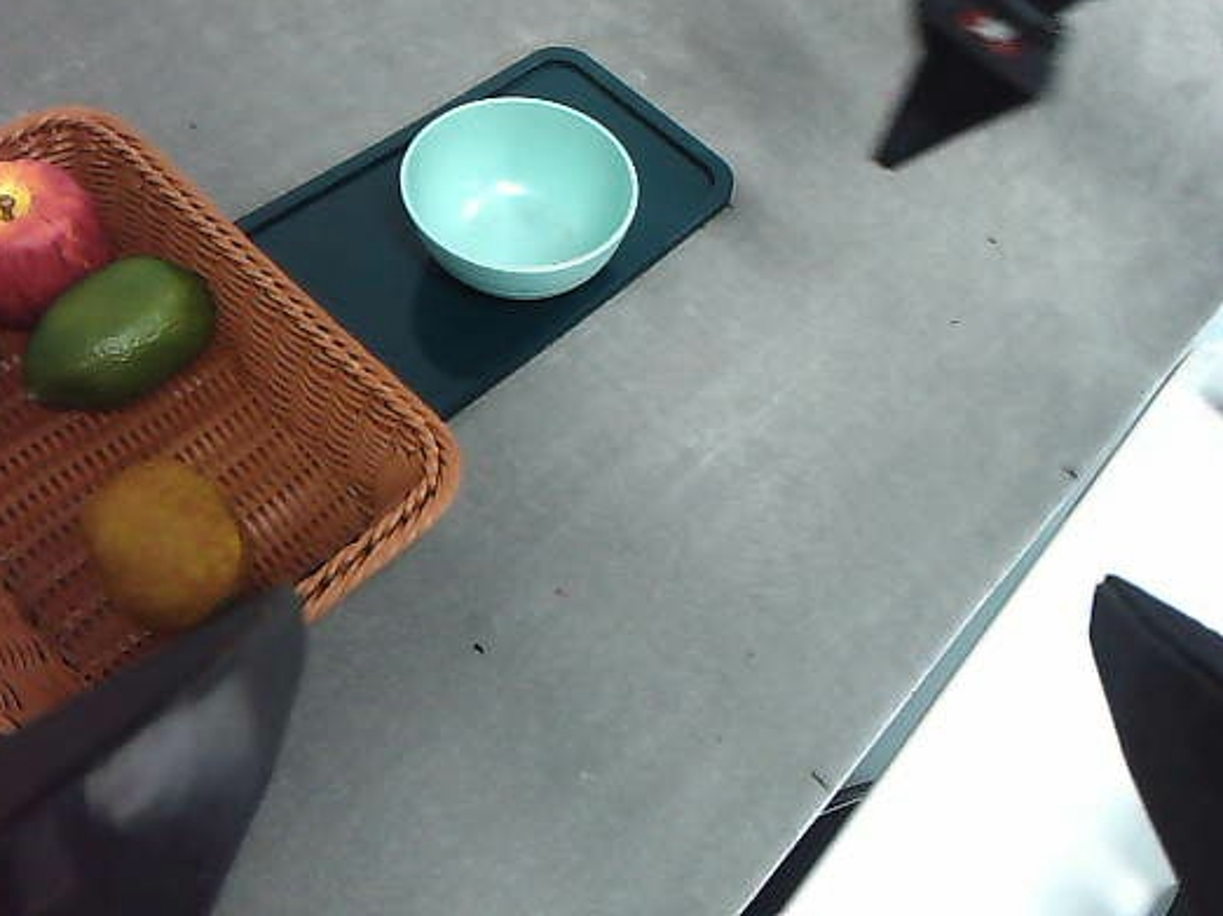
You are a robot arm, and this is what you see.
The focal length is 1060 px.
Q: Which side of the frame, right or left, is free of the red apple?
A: right
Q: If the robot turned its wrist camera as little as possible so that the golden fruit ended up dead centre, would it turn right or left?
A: left
